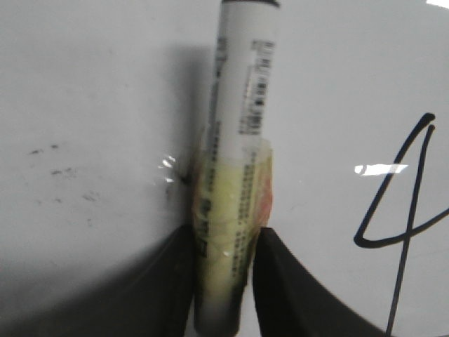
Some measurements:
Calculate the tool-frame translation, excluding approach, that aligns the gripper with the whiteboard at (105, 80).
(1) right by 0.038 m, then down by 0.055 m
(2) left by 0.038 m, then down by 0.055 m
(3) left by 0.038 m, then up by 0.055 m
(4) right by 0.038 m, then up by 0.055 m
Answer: (3)
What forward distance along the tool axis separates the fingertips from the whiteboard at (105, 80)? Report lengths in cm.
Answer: 1.7 cm.
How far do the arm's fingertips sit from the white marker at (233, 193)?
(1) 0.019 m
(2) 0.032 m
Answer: (2)
